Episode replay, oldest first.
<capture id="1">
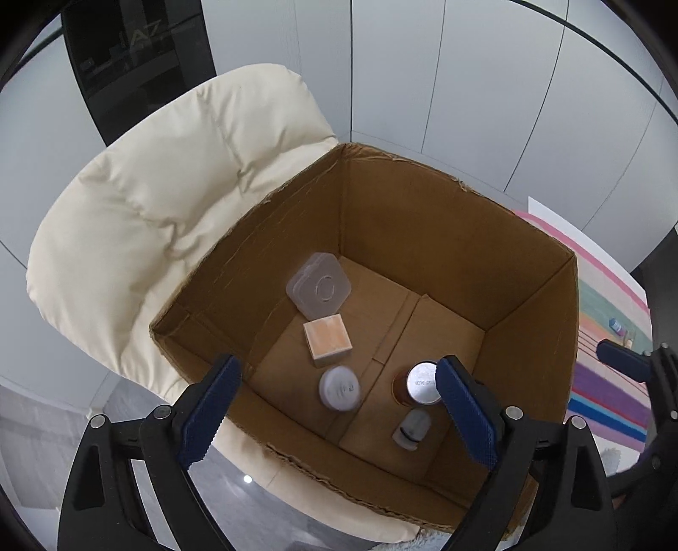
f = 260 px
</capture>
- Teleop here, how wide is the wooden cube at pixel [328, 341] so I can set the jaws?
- 5.2cm
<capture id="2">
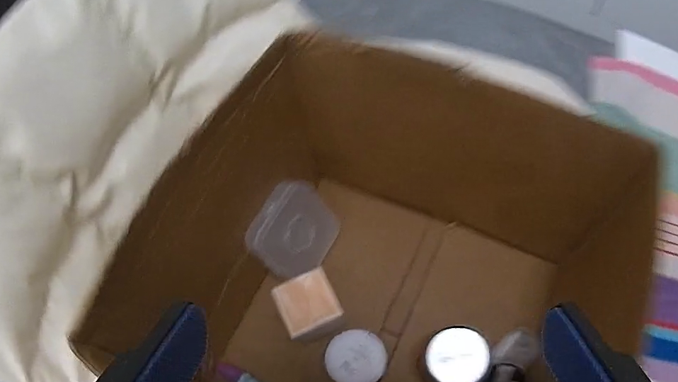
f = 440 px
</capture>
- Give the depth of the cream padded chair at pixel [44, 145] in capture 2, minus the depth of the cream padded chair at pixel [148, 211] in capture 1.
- 5.0cm
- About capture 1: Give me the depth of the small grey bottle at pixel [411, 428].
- 29.5cm
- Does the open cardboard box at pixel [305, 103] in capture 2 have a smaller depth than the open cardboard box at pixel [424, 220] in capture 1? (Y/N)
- N
